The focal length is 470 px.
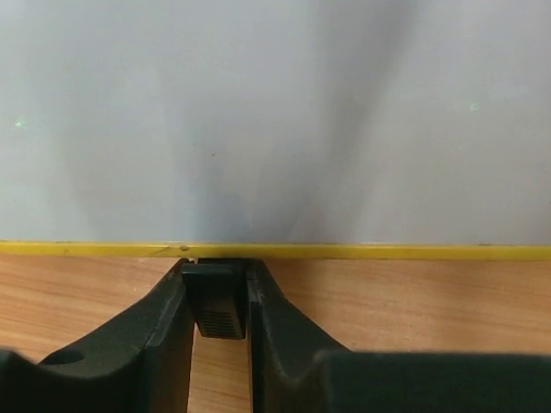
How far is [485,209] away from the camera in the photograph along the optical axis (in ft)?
0.34

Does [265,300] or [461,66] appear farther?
[265,300]

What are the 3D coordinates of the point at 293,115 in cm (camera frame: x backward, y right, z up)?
(-8.7, 0.3, 1.7)

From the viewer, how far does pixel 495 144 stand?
0.09 m

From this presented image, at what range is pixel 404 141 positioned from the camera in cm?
9.0

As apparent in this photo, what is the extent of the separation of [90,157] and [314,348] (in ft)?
0.20

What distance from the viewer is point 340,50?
0.250 ft

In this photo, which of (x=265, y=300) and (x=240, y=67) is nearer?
(x=240, y=67)

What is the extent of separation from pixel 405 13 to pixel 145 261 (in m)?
0.11

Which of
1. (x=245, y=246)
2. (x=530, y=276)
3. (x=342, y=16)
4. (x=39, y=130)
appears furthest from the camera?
(x=530, y=276)

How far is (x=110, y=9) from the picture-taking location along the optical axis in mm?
72

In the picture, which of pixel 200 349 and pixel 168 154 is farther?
pixel 200 349

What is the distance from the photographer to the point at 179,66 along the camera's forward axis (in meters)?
0.08

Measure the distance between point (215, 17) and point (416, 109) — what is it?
0.04 m

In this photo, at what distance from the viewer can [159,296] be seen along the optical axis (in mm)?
108

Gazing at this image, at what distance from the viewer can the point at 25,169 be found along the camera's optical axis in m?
0.10

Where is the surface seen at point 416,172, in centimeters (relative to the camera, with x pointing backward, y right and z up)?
(-9.7, 2.8, 0.7)

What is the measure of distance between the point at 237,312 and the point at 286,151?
0.181 ft

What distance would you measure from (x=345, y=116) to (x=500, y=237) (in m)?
0.05

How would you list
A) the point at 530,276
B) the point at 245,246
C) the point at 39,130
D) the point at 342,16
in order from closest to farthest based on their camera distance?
the point at 342,16 → the point at 39,130 → the point at 245,246 → the point at 530,276

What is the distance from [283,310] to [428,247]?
40 mm

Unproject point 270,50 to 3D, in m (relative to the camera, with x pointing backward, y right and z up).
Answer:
(-0.077, -0.001, 0.025)

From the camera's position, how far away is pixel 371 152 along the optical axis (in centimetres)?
9.3
